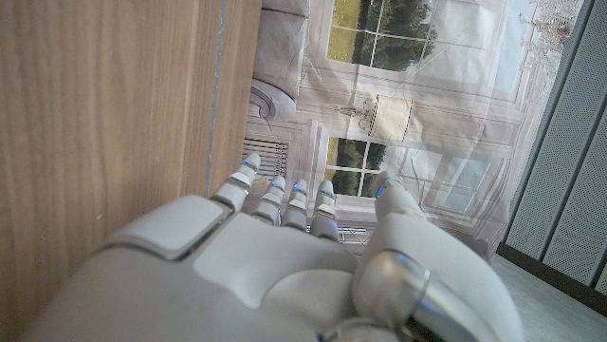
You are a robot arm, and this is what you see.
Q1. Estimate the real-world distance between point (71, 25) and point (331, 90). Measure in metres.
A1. 0.547 metres

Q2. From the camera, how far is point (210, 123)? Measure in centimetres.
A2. 31.9 centimetres

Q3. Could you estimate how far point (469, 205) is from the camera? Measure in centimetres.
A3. 70.0 centimetres

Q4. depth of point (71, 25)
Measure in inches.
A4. 4.3 inches

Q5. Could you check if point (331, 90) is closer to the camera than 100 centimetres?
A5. yes

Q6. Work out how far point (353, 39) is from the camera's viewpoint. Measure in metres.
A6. 0.566 metres

